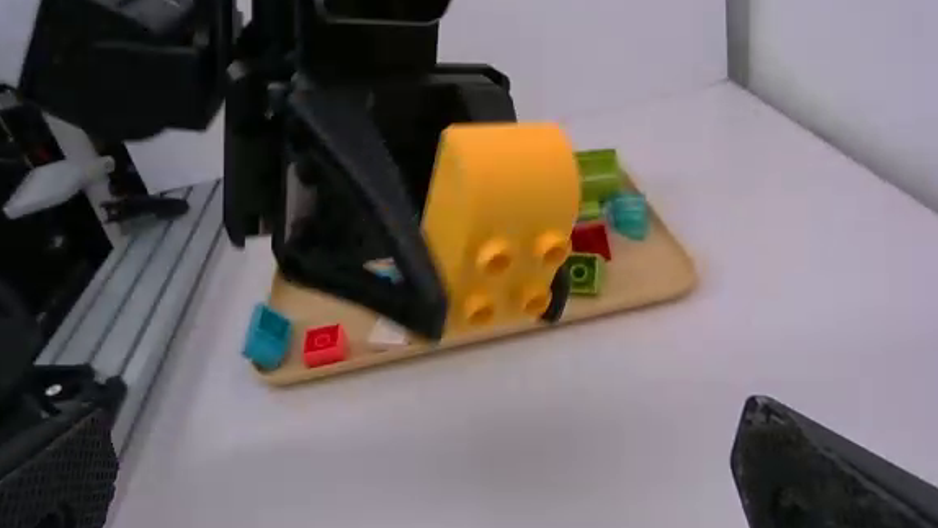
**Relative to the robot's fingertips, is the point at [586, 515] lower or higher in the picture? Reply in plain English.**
The point at [586, 515] is lower in the picture.

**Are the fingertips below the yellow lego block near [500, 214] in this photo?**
Yes.

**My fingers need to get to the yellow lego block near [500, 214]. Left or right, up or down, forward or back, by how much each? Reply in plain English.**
Looks like 1.8 cm right, 0.8 cm up and 5.7 cm forward.

